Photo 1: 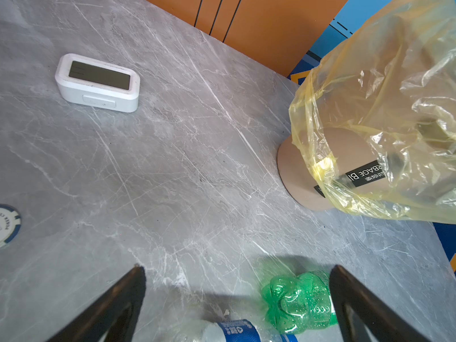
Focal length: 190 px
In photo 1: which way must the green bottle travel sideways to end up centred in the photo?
Left.
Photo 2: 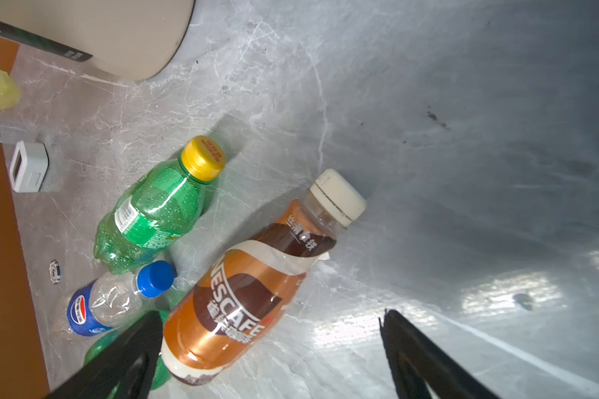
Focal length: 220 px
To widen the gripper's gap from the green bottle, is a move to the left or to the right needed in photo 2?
Right.
